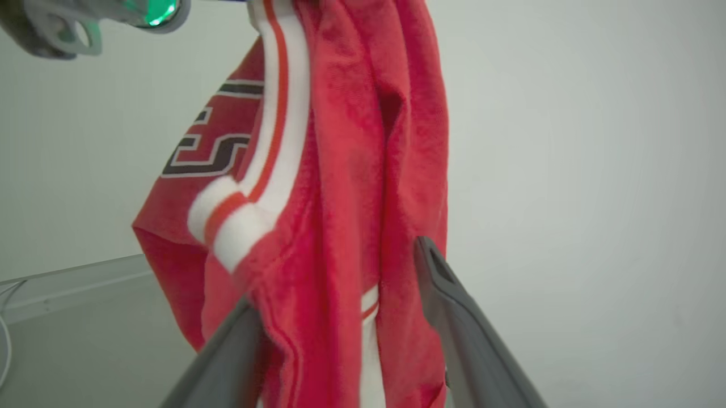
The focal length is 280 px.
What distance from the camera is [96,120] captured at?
49.2 cm

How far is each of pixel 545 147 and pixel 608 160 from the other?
0.103 meters

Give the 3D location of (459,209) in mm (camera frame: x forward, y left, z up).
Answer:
(649, -231, 41)

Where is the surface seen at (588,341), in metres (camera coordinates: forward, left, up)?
(0.515, -0.443, -0.225)

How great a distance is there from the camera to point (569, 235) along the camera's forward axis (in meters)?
0.516

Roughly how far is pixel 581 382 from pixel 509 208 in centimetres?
38.0

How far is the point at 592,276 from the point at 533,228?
13.3 centimetres

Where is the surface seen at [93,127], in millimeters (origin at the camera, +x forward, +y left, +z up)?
(492, 500, 185)

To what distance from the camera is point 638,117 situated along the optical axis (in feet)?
1.409

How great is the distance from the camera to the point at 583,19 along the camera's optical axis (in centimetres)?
45.7

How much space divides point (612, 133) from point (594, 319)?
342 mm

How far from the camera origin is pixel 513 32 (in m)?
0.531

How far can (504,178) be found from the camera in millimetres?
577

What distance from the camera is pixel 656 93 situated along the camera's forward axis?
41.1cm

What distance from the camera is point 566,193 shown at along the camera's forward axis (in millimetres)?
510

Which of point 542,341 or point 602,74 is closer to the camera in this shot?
point 602,74

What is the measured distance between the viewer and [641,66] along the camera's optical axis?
0.418 metres

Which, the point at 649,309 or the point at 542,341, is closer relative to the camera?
the point at 649,309

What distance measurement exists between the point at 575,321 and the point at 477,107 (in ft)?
1.585

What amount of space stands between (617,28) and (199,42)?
76.1 cm
